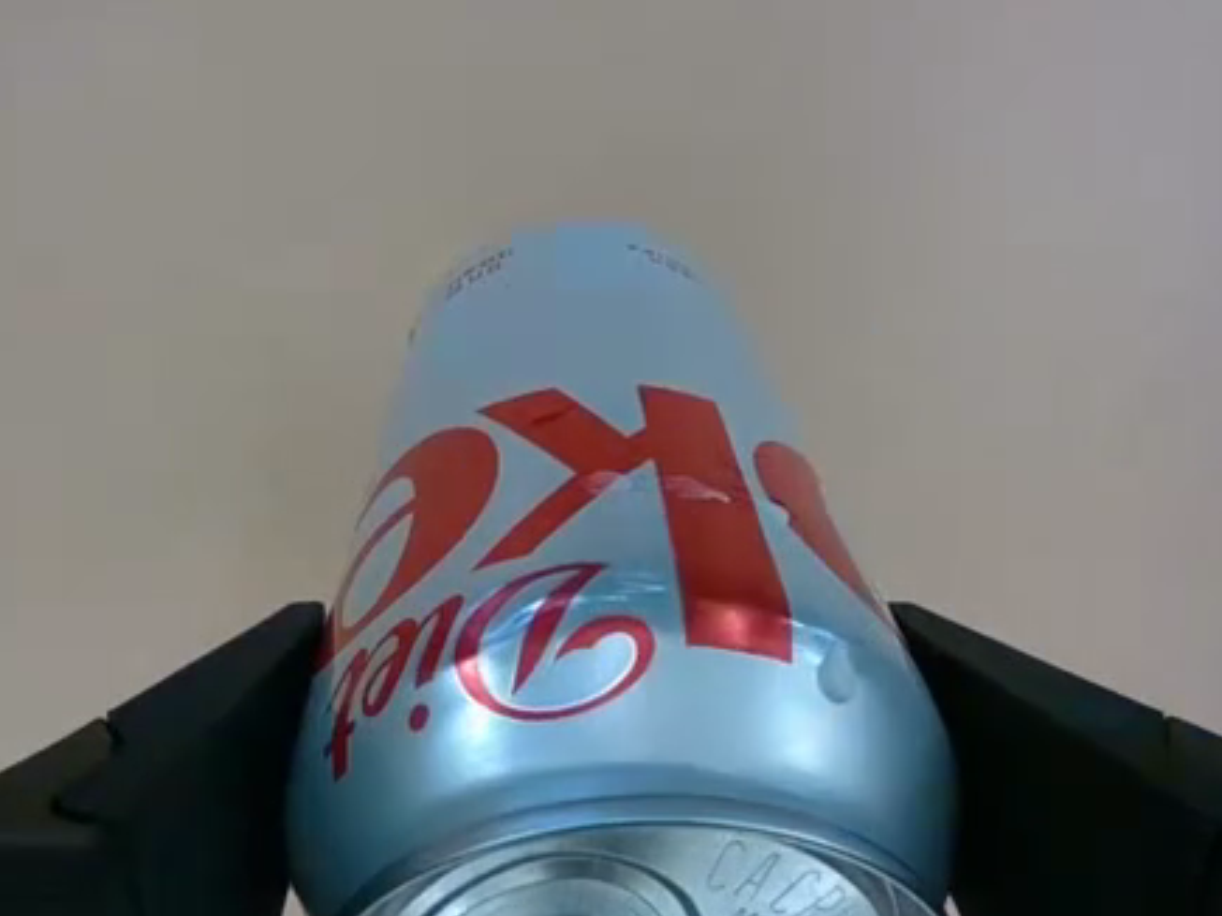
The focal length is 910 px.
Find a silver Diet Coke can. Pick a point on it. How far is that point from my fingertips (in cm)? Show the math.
Where the fingertips would meet: at (603, 648), depth ≈ 11.0 cm
Silver Diet Coke can: at (616, 664), depth ≈ 6.8 cm
Forward = object depth − fingertip depth = 6.8 − 11.0 = -4.2 cm
Right of the fingertips ≈ -0.3 cm
Down from the fingertips ≈ -0.6 cm
Straight-line distance = √(forward² + right² + down²) = √((-4.2)² + (-0.3)² + (-0.6)²) = 4.3 cm
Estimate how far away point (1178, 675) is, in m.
0.26
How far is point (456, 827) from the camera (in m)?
0.07
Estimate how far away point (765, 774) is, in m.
0.07
